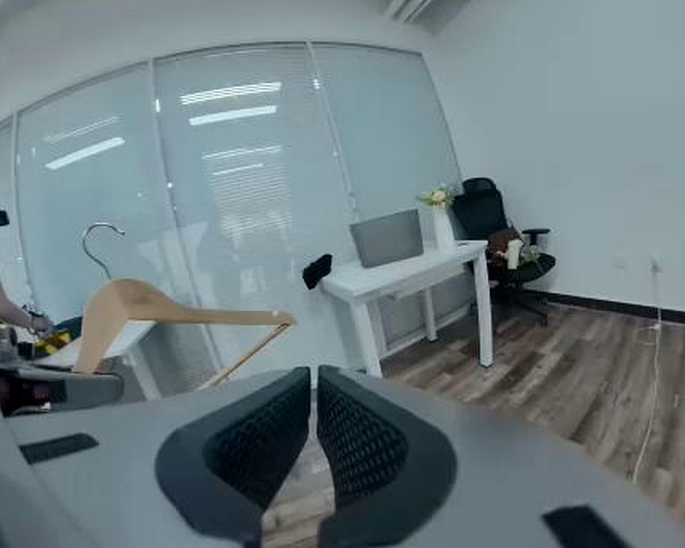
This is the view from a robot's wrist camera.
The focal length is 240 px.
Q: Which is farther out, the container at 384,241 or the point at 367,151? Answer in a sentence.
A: As for the container at 384,241 and the point at 367,151, the farther away is the point at 367,151.
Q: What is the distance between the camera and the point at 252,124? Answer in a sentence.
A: From the viewpoint of this photo, the point at 252,124 is 120.3 centimetres away.
